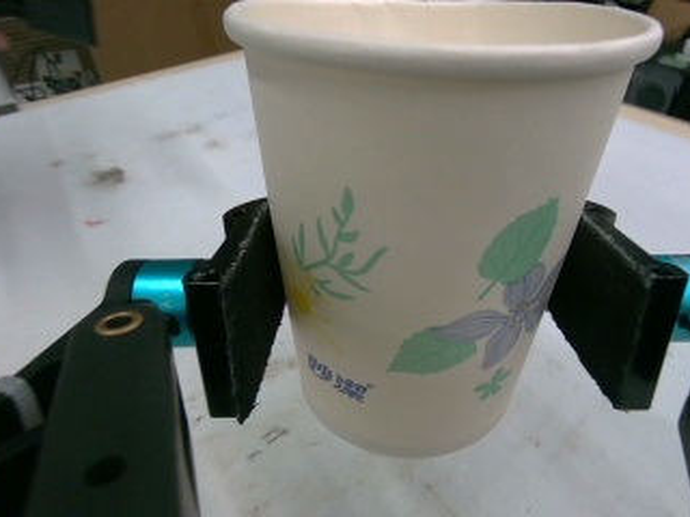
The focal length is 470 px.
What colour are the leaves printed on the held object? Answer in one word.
Green

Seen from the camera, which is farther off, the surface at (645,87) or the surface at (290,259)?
surface at (645,87)

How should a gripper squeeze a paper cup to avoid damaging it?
Gently, without crushing it

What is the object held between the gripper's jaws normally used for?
Holding drinks

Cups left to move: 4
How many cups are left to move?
4 cups

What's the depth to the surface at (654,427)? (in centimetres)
15.9

